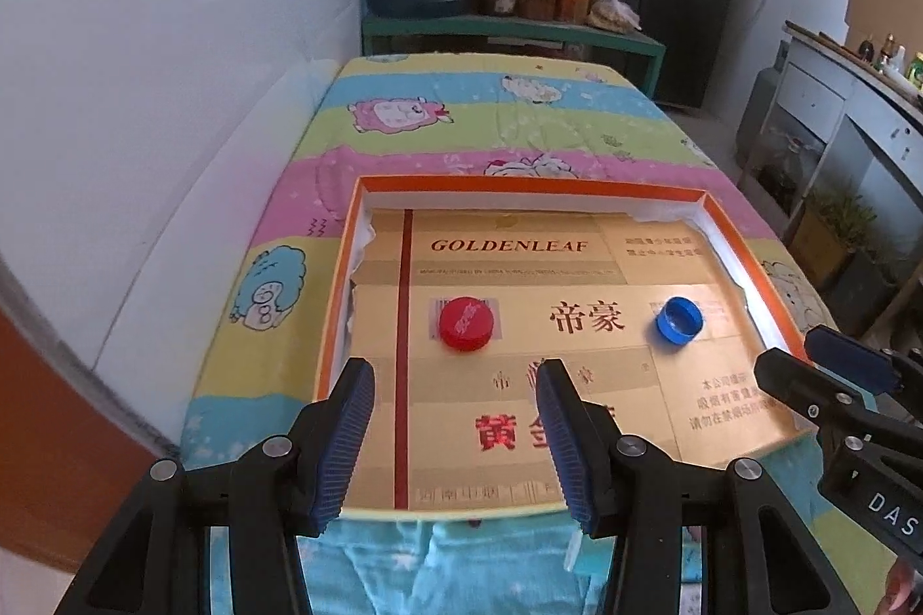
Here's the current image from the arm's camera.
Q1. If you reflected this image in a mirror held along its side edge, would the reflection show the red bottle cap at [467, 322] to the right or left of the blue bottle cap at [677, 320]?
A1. Right

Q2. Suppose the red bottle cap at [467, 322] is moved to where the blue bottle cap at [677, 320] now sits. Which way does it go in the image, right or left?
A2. Right

